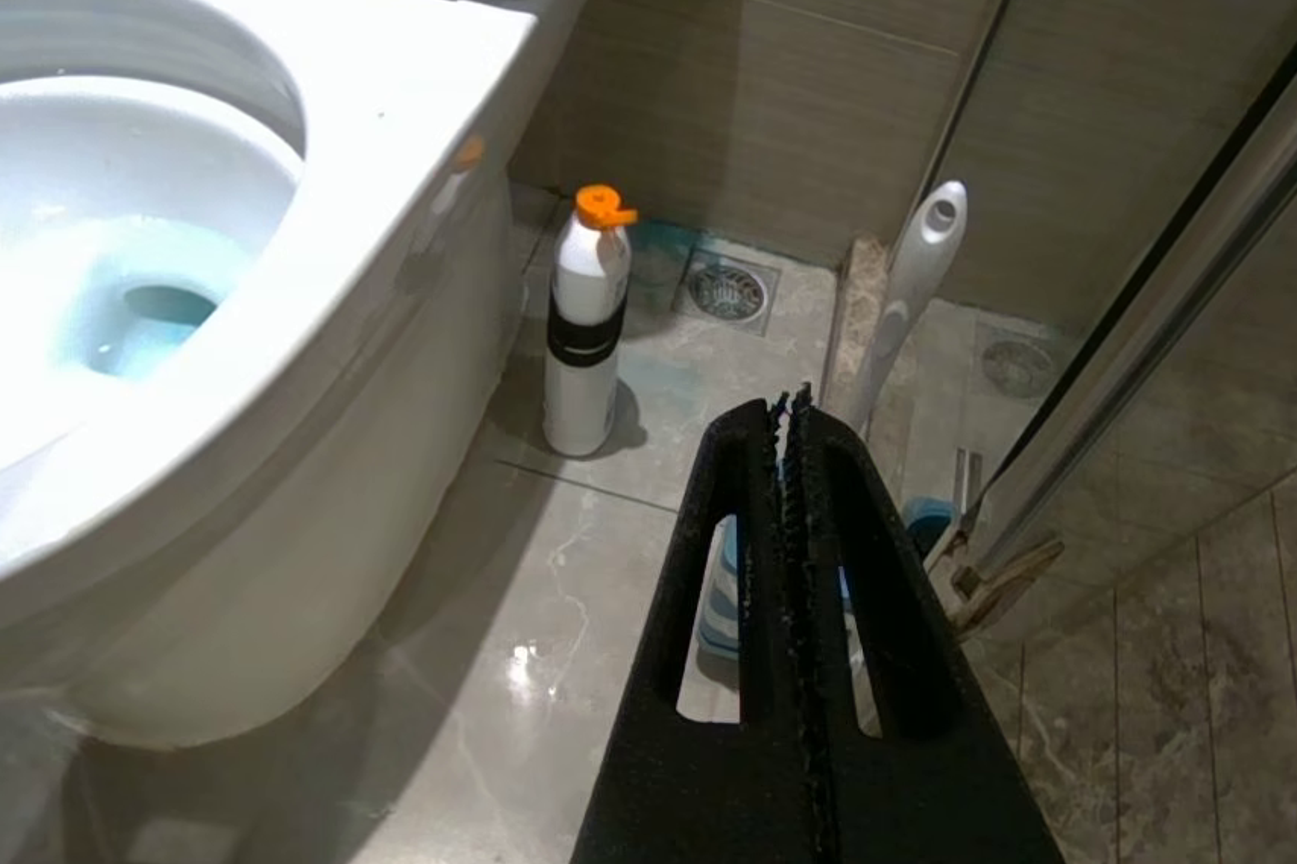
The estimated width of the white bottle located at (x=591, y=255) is 56 mm.
